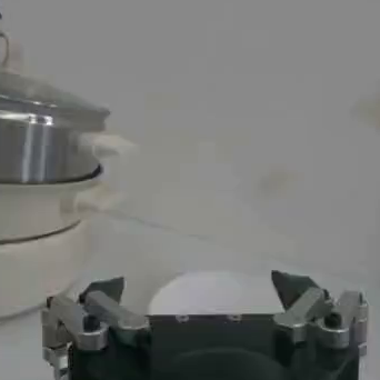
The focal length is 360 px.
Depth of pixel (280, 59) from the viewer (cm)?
64.5 centimetres
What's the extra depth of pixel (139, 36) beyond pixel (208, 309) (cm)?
21.0 centimetres
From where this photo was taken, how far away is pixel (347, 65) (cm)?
63.5 centimetres
